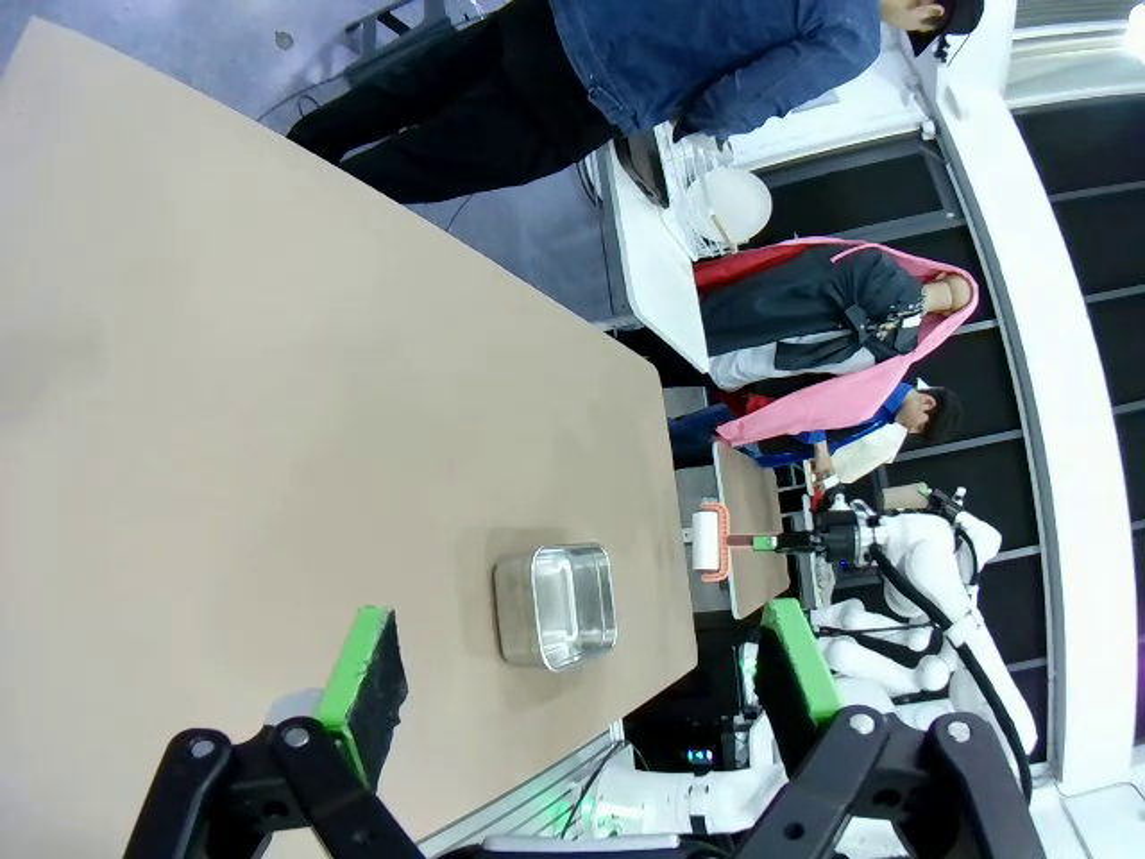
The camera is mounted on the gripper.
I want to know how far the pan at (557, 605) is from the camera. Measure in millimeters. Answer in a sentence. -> Seen from the camera, the pan at (557, 605) lies at a depth of 672mm.
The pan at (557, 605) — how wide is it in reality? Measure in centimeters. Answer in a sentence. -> The pan at (557, 605) measures 12.9cm across.
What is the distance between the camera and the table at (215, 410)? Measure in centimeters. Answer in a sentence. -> From the lens, the table at (215, 410) is about 38.9cm away.
